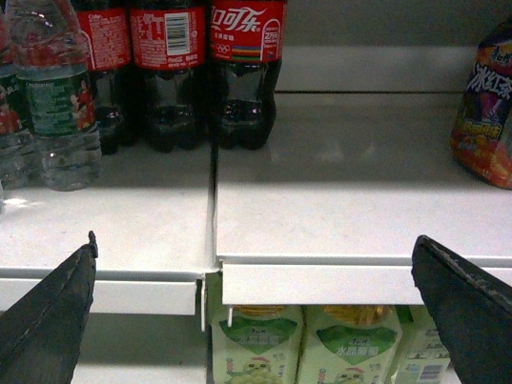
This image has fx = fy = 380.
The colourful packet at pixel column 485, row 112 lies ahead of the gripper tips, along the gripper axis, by 269 mm.
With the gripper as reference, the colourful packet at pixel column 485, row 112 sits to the right.
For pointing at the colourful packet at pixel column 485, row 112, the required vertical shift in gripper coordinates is down.
